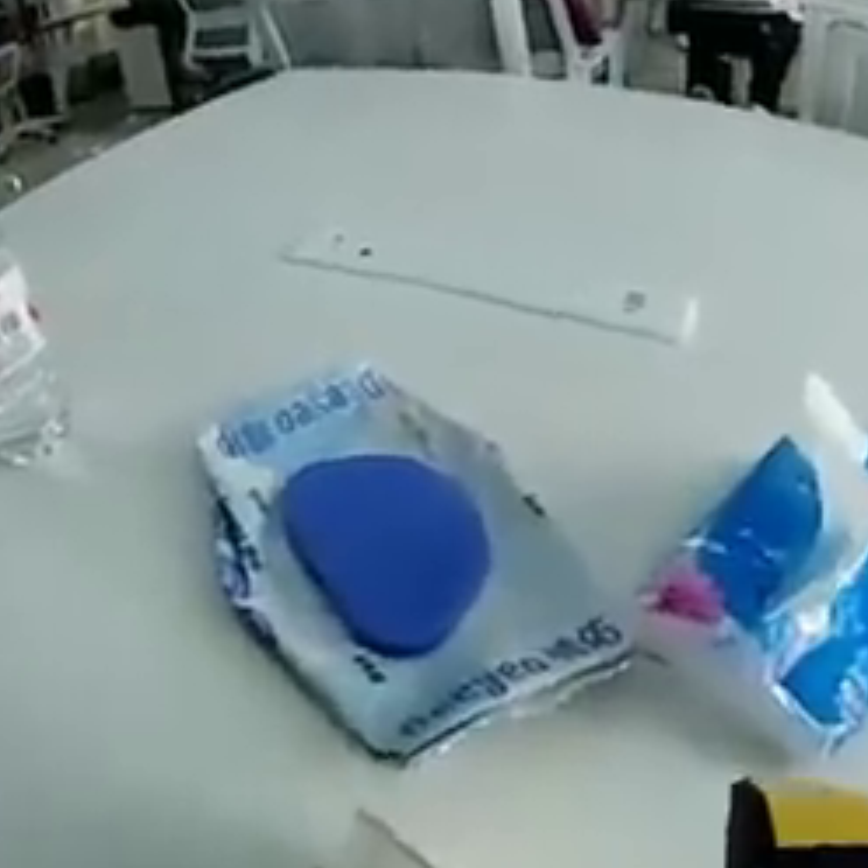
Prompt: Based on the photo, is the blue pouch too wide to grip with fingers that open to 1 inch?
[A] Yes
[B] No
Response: A

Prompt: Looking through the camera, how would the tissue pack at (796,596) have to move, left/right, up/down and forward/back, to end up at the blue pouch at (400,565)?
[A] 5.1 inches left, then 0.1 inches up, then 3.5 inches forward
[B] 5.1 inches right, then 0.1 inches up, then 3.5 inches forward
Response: A

